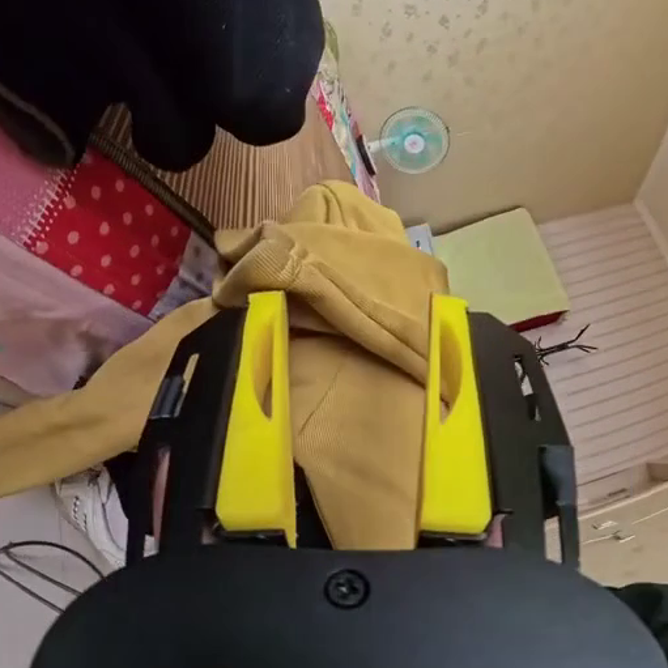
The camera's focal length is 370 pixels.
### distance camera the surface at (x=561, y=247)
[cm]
343.4 cm

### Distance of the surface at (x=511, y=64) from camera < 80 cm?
no

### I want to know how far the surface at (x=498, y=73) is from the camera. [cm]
194.2 cm

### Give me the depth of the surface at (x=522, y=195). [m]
3.171 m

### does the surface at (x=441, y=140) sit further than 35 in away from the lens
yes

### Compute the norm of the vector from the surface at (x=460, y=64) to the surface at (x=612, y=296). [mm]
2777 mm

